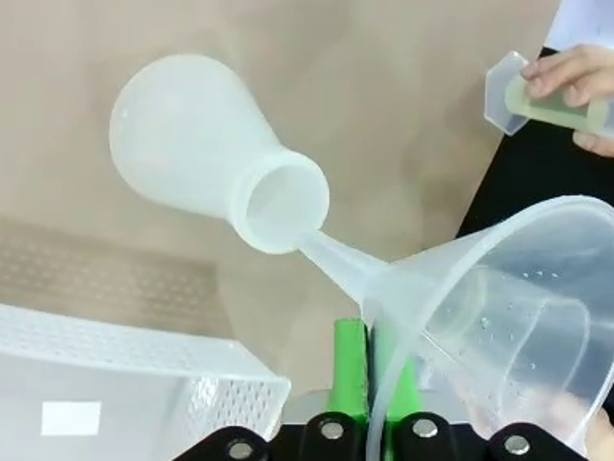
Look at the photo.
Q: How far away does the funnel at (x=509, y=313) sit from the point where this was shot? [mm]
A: 173
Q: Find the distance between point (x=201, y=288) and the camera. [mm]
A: 451
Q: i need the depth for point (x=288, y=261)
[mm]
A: 483
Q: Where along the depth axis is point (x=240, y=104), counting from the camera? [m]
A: 0.325
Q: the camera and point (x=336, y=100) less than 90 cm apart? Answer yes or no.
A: Yes.
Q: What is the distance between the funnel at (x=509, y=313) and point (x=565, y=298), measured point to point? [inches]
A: 0.7
